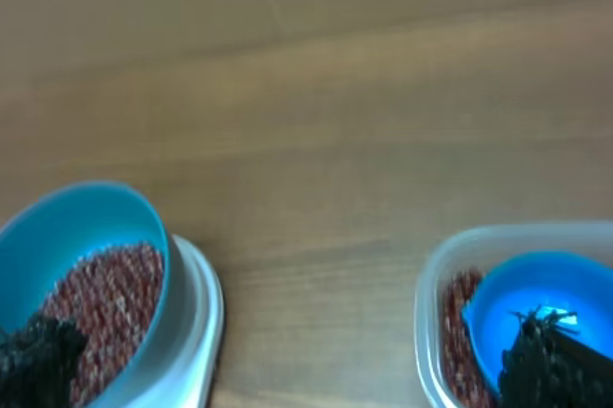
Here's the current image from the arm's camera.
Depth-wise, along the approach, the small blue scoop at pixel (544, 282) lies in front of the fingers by 0.14 meters.
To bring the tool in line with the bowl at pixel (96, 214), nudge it left.
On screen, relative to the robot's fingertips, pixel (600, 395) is lower.
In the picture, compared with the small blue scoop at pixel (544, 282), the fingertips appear lower.
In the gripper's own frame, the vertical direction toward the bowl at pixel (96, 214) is down.
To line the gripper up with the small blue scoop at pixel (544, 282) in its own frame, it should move 0.14 meters right and 0.09 meters down.
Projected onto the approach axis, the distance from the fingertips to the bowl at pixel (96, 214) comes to 0.23 meters.
